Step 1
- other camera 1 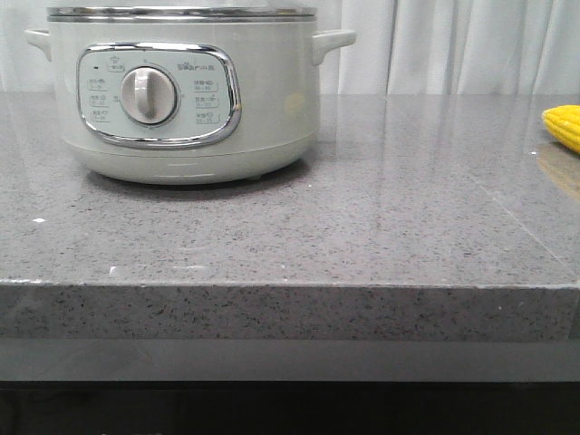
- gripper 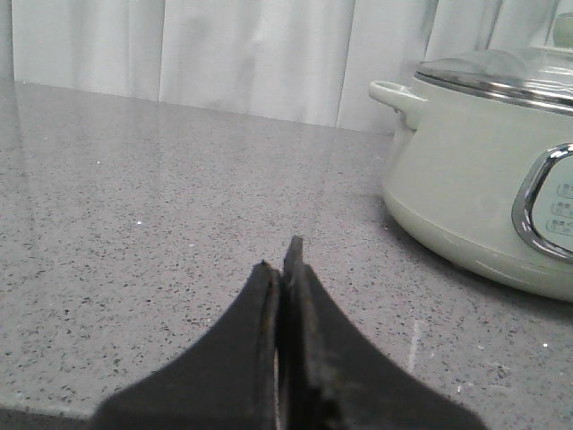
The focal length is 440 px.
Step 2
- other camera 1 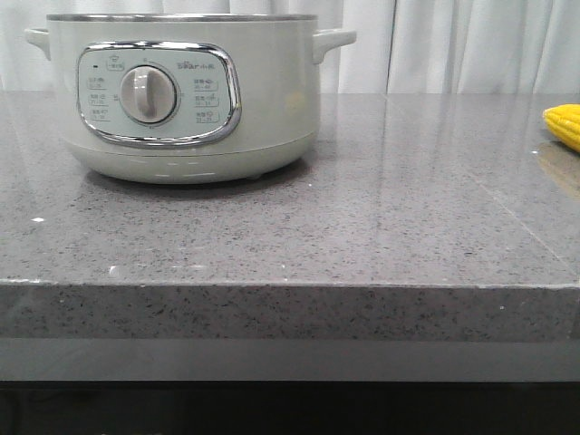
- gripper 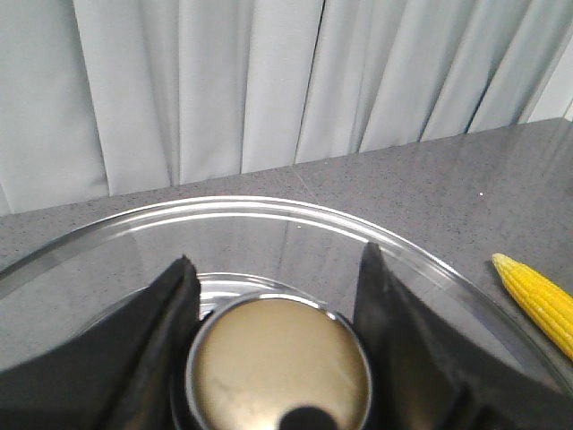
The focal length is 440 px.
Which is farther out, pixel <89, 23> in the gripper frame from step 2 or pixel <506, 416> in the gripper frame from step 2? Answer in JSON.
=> {"result": "pixel <89, 23> in the gripper frame from step 2"}
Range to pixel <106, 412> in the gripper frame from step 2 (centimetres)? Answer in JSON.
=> {"result_cm": 6.3}
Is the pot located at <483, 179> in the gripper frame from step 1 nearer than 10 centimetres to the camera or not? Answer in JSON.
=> {"result": false}
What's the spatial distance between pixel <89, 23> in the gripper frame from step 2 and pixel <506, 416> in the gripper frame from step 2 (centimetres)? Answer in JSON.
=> {"result_cm": 48.1}
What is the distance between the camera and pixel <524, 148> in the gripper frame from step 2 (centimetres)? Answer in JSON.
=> {"result_cm": 85.0}
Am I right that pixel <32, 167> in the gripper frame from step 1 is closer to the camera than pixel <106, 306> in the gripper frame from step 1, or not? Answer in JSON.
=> {"result": false}
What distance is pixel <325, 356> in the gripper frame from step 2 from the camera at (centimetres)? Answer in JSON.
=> {"result_cm": 9.6}
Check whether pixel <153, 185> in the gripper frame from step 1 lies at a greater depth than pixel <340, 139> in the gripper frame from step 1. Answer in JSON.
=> {"result": false}
